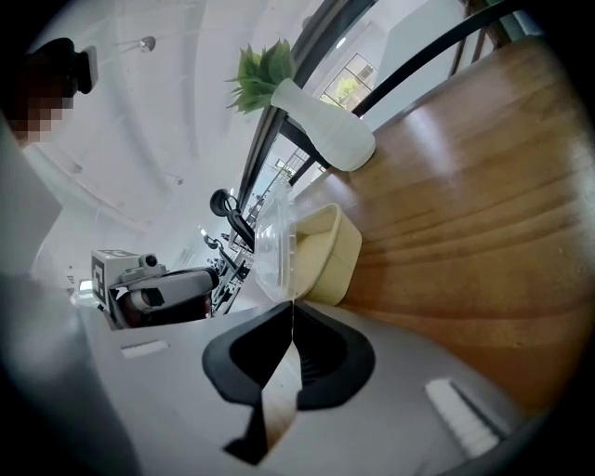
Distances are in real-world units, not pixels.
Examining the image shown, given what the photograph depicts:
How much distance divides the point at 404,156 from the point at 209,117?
5364 mm

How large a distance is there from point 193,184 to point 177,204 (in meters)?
0.845

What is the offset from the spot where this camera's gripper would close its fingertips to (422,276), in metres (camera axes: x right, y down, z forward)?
(0.096, -0.023, -0.031)

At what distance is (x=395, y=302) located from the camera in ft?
0.274

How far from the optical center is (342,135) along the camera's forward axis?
0.198 m

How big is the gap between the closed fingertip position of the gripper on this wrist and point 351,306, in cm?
6.2

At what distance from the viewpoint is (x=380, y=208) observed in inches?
5.75

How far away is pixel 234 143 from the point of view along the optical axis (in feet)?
15.035

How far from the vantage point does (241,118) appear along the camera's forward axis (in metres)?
4.399

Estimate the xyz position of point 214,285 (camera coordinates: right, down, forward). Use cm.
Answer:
(-7.8, 5.1, 12.1)

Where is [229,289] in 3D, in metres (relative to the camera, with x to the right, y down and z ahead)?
(-0.903, 0.776, 1.755)

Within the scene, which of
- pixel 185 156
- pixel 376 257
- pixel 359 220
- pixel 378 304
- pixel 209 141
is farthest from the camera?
pixel 209 141

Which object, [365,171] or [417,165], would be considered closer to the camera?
[417,165]

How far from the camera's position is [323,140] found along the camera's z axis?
0.709 ft

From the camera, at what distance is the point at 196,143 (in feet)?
11.517

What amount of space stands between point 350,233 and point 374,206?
0.191 ft

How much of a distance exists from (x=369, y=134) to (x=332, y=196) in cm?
14.2

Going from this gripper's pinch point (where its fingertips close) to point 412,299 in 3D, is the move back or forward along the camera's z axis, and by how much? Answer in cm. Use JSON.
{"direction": "back", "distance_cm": 3.3}

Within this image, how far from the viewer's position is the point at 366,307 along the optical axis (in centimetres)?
10.2

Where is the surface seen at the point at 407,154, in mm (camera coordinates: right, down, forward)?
(147, -102, 140)

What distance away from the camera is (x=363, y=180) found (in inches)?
8.29

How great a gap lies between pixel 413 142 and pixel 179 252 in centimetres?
547.7

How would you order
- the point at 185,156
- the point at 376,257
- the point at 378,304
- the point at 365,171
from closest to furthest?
the point at 378,304
the point at 376,257
the point at 365,171
the point at 185,156

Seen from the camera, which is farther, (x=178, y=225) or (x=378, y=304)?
(x=178, y=225)

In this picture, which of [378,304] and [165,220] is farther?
[165,220]

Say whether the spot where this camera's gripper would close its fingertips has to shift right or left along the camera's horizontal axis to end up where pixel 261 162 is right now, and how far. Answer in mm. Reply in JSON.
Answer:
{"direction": "left", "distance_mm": 151}

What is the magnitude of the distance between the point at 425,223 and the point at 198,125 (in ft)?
17.139
